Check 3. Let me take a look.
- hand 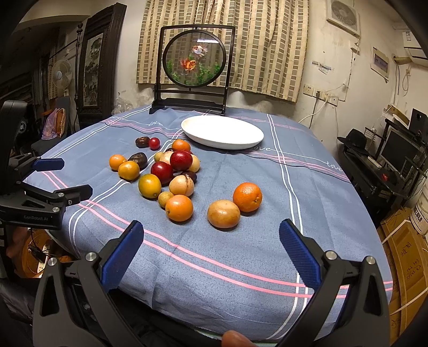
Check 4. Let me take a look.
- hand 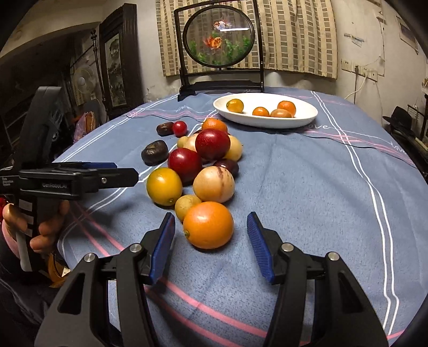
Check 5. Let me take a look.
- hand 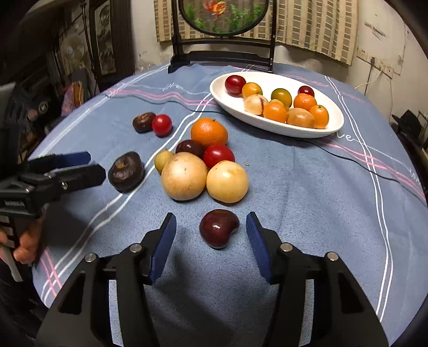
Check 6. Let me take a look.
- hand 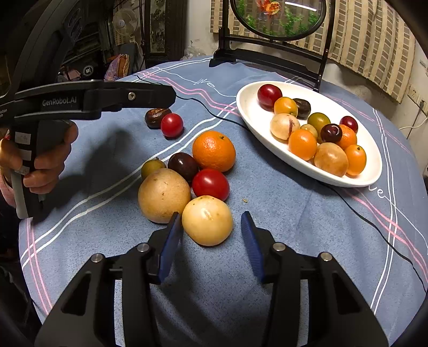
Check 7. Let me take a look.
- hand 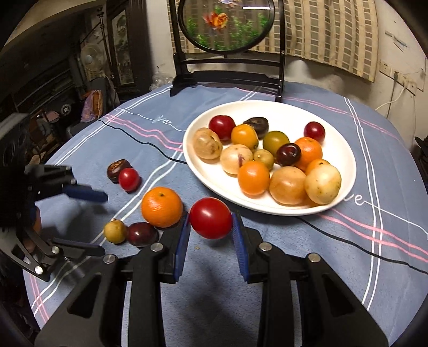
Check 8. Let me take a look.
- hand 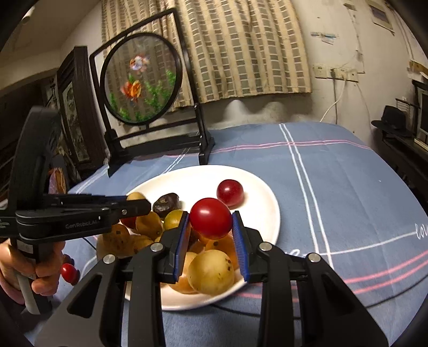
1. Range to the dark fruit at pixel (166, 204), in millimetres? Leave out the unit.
240
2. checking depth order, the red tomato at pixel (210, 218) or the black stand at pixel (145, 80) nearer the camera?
red tomato
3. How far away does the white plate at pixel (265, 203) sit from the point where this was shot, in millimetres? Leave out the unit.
201
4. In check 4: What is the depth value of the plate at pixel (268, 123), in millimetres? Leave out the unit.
274
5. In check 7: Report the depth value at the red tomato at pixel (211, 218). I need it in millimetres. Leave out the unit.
109
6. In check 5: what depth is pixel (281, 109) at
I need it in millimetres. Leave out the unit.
202
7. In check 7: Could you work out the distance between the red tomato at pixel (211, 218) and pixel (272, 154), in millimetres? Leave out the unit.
132
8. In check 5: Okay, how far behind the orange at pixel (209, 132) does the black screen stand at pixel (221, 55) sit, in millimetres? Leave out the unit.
285
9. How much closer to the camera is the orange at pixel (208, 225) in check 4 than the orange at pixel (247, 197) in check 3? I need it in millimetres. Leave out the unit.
124
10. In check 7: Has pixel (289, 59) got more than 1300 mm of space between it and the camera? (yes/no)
No.
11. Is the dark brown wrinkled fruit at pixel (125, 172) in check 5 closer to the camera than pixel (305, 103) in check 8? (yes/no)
Yes.
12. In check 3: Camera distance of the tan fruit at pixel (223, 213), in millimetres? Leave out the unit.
213
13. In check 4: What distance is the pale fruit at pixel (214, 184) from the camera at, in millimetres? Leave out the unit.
142
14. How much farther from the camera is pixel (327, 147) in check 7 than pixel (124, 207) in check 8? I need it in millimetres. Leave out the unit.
79
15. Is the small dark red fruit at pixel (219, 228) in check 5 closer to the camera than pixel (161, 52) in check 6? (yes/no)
Yes.
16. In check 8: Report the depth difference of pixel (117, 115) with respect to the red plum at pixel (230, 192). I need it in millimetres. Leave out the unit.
233
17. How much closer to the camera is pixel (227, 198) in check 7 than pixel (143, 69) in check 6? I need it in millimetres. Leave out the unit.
1490
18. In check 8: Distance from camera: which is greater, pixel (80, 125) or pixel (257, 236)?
pixel (80, 125)
